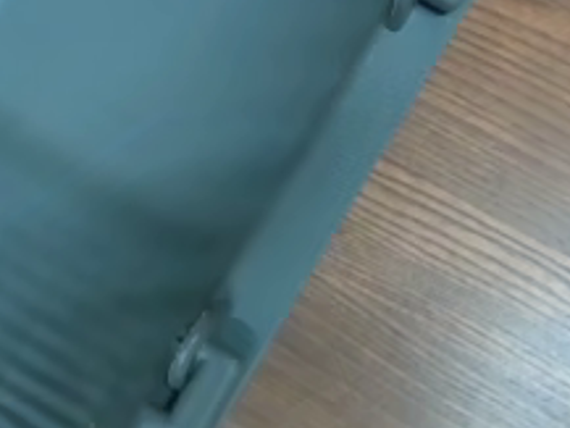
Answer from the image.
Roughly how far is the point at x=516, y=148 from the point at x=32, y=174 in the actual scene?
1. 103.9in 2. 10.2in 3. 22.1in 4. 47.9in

2

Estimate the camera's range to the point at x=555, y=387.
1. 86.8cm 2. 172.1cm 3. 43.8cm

3

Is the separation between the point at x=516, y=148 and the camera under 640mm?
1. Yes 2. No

1

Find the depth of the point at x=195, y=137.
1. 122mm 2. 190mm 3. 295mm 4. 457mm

4

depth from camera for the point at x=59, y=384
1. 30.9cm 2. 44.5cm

2

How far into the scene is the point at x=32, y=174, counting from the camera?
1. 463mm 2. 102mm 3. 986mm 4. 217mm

1

